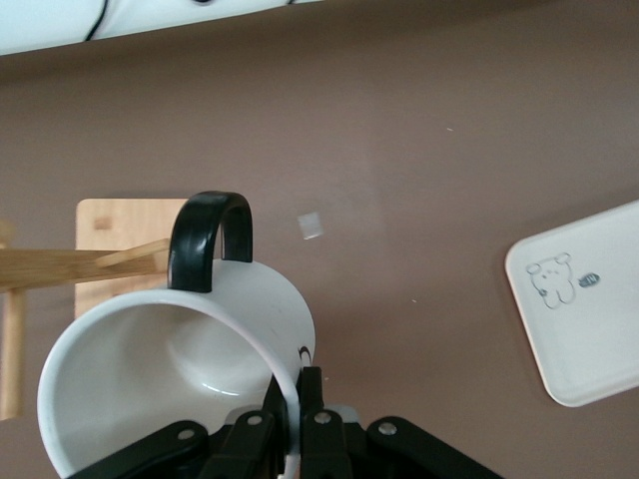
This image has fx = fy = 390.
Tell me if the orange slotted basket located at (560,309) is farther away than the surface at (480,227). This image doesn't seem to have an orange slotted basket in it.
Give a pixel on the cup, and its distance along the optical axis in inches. (199,340), 8.2 in
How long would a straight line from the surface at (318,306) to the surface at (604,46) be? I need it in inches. roughly 20.0 in
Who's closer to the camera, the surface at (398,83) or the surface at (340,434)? Should be the surface at (340,434).
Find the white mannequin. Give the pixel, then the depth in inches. I don't see any white mannequin in this image.
